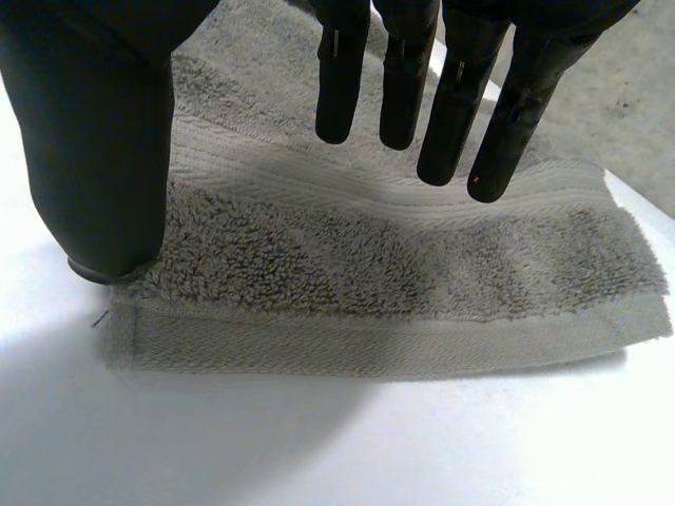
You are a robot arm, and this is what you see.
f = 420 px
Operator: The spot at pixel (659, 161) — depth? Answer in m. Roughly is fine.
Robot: About 0.57 metres.
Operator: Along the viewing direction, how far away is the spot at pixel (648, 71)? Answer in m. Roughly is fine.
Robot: About 0.56 metres.
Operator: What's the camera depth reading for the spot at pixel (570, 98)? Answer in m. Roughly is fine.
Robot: About 0.62 metres.
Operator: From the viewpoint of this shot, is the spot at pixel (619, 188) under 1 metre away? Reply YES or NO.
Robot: YES.
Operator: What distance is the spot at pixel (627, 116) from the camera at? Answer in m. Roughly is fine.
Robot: About 0.58 metres.
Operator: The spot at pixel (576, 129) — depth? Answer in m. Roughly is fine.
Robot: About 0.62 metres.
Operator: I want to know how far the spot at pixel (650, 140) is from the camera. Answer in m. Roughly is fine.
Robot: About 0.57 metres.
